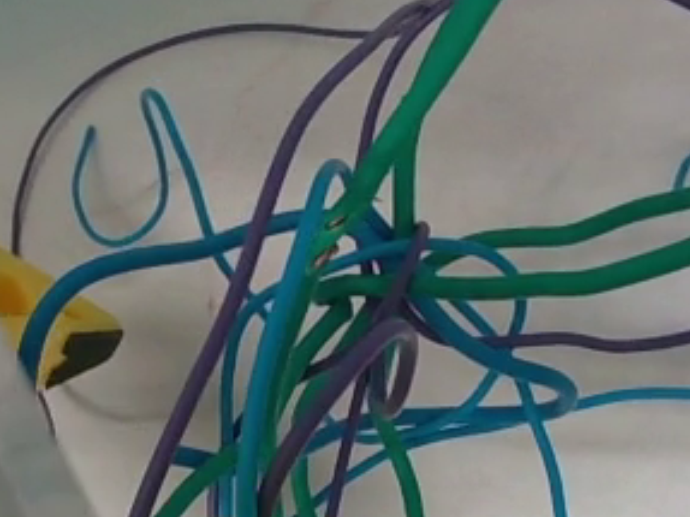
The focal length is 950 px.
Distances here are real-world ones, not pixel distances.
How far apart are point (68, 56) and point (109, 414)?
0.313 ft

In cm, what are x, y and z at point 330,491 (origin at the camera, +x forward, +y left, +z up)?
(21.8, 0.4, -5.3)

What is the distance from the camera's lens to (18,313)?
7.27 inches

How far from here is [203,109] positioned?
9.17 inches

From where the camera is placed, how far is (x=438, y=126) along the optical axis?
215 millimetres

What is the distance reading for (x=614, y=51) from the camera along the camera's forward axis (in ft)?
0.667

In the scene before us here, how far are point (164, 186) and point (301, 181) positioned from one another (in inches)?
1.46

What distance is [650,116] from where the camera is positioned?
0.661ft

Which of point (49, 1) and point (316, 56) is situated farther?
point (49, 1)

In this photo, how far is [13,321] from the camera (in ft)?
0.584

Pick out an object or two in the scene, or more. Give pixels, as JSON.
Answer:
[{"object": "cables", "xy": [373, 263]}]

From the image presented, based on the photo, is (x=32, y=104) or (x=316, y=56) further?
(x=32, y=104)

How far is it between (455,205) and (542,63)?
0.036m

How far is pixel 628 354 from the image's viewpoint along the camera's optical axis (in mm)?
203

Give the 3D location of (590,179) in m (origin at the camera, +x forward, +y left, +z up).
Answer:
(0.205, -0.051, 0.017)

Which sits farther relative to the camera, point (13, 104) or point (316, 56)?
point (13, 104)

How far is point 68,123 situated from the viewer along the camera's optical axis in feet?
0.804
